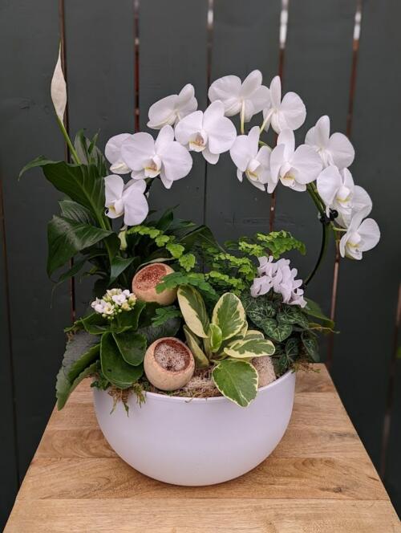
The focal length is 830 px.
The arching orchid spray at (247, 160) width (mm)? Digits only. 359
Measure longest side of the white ceramic bowl planter at (197, 433). Answer in mm. Digits only. 239
Let me know the depth of the arching orchid spray at (247, 160). Answer in mm. Digits only. 1139
Based on this photo, what's the distance between the arching orchid spray at (247, 160) and the white ceramic bowl planter at (197, 433) (mm)? Digits only. 372
